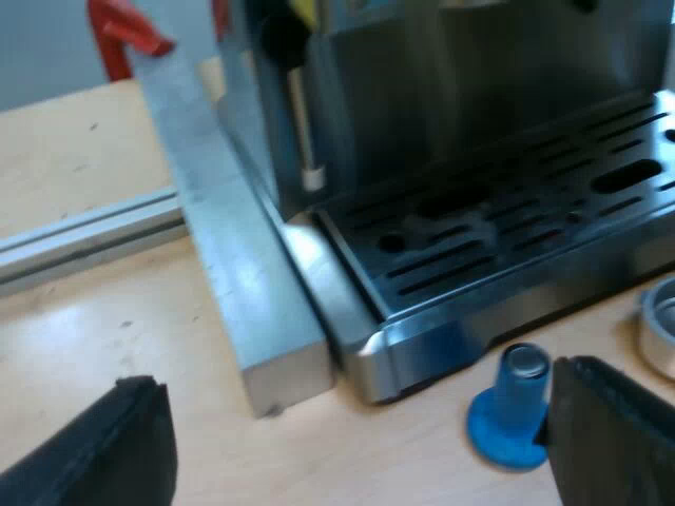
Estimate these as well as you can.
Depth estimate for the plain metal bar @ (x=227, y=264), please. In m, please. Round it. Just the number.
0.41

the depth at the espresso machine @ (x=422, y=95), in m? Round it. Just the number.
0.41

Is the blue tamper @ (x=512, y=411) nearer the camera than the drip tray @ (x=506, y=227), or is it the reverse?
blue tamper

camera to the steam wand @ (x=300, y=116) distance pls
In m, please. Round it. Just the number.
0.38

